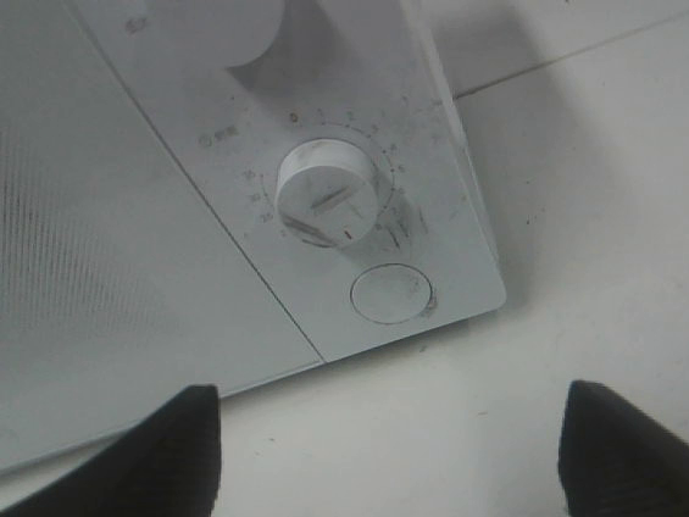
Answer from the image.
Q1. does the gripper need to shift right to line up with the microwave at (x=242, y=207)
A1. Nope.

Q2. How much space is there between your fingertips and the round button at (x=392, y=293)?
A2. About 14.5cm from the round button at (x=392, y=293).

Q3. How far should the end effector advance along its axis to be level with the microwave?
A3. 12.6cm.

